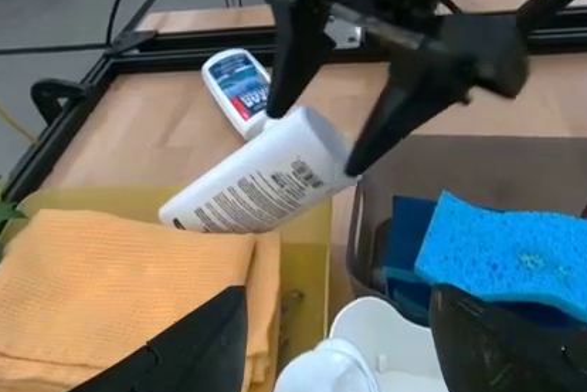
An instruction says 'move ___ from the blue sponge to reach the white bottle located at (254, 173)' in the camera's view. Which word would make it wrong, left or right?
right
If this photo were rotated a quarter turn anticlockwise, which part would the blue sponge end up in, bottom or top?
top
